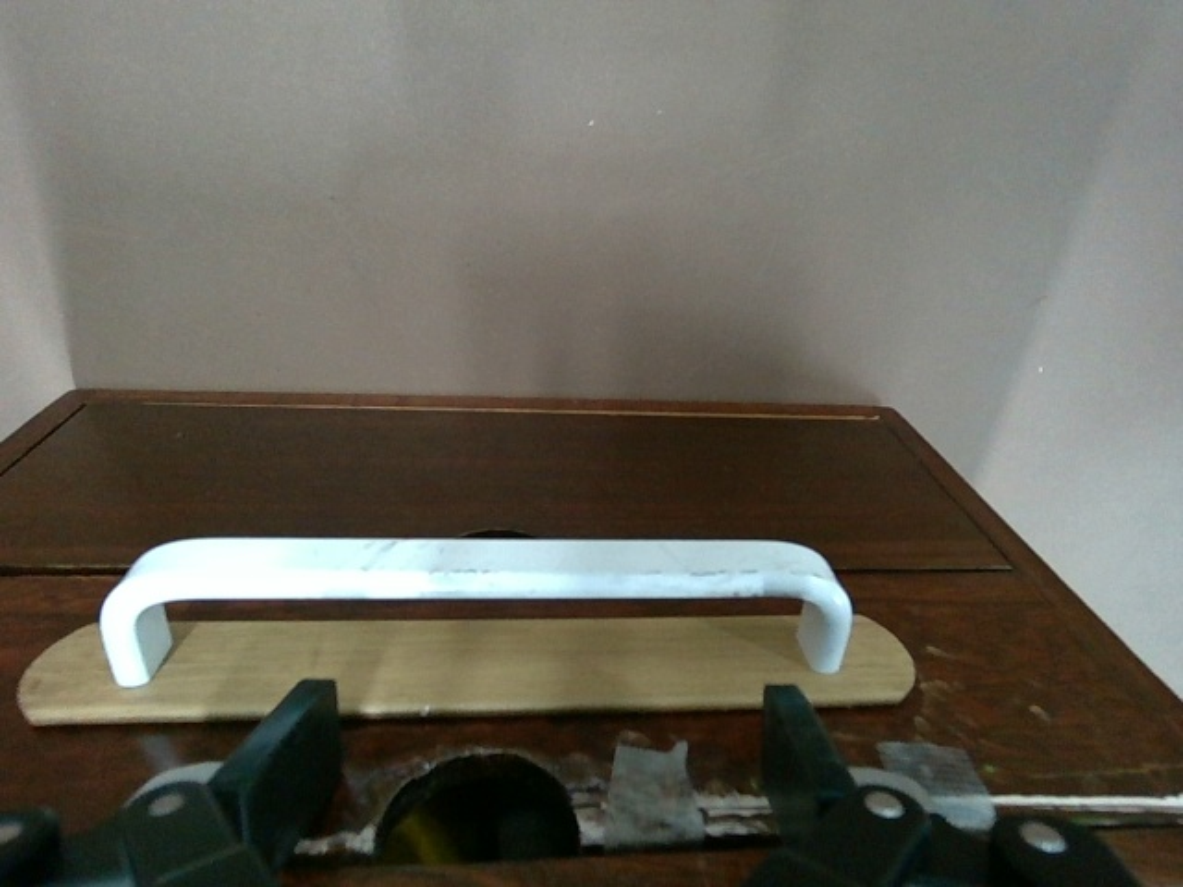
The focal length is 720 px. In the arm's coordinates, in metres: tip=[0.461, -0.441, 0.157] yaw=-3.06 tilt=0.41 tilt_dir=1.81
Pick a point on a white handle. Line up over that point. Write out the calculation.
White handle: pixel (474, 568)
Going straight down, the gripper lands at: (552, 722)
Gap right in the image ≈ -0.014 m
Gap up in the image ≈ 0.040 m
Image right, in the arm's axes = (cos(yaw), sin(yaw)) = (cos(-3.06), sin(-3.06)) = (-0.997, -0.082)
Image up, in the arm's axes = (-sin(yaw), cos(yaw)) = (0.082, -0.997)
Move = gap right * image right + gap up * image up = -0.014 * (-0.997, -0.082) + 0.040 * (0.082, -0.997) = (0.017, -0.039) m
Target = tip + move = (0.461, -0.441) + (0.017, -0.039) = (0.478, -0.480) m
Distance to move = sqrt(0.017^2 + (-0.039)^2) = 0.043 m
Lined up before the move (within 0.02 m)? 0.043 >= 0.02, so no
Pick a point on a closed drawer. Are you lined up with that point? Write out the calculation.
Closed drawer: pixel (463, 483)
Going straight down, the gripper lands at: (552, 722)
Gap right in the image ≈ -0.029 m
Gap up in the image ≈ 0.005 m
Image right, in the arm's axes = (cos(yaw), sin(yaw)) = (cos(-3.06), sin(-3.06)) = (-0.997, -0.082)
Image up, in the arm's axes = (-sin(yaw), cos(yaw)) = (0.082, -0.997)
Move = gap right * image right + gap up * image up = -0.029 * (-0.997, -0.082) + 0.005 * (0.082, -0.997) = (0.029, -0.003) m
Target = tip + move = (0.461, -0.441) + (0.029, -0.003) = (0.490, -0.444) m
Distance to move = sqrt(0.029^2 + (-0.003)^2) = 0.029 m
Lined up (within 0.02 m)? 0.029 >= 0.02, so no
